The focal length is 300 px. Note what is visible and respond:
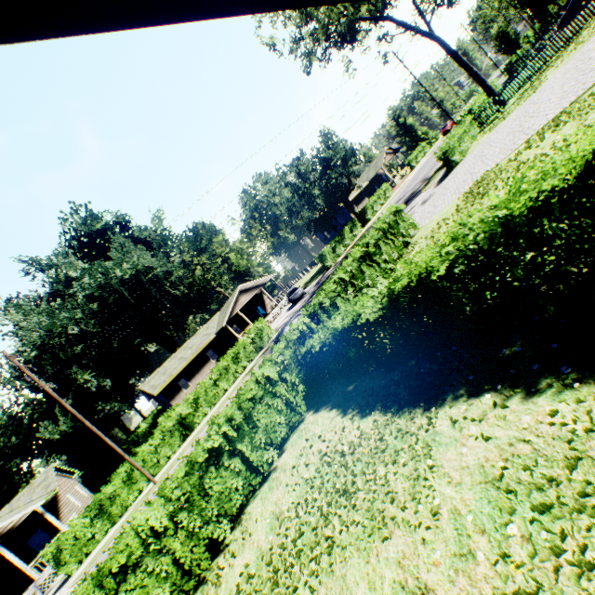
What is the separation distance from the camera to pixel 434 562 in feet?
10.8

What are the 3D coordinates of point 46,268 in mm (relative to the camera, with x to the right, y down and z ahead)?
(-44009, -5125, 52062)

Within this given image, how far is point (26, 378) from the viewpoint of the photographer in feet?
57.2

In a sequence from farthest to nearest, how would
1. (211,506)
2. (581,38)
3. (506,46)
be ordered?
(506,46) > (581,38) > (211,506)

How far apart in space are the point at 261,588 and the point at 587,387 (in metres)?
5.88

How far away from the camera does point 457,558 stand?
3.15 metres

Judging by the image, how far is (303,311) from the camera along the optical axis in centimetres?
1121

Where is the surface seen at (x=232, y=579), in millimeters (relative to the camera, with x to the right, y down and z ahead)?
(-1309, 5717, 6027)

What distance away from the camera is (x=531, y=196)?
12.5 ft

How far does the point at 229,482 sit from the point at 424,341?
597 centimetres

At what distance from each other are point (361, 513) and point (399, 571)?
1209mm

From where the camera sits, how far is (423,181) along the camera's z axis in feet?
100

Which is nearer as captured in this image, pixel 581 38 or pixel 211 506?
pixel 211 506

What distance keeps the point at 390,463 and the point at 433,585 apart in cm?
194

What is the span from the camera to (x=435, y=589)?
10.2 feet

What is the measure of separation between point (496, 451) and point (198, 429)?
21597 millimetres

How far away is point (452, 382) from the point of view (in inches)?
208

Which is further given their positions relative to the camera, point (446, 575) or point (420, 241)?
point (420, 241)

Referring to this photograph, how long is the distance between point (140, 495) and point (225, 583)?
1766 cm

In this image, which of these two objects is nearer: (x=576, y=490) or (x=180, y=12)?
(x=180, y=12)

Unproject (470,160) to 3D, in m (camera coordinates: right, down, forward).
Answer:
(10.85, -8.58, 18.61)

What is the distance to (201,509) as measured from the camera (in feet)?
23.3

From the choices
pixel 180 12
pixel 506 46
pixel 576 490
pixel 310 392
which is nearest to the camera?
pixel 180 12
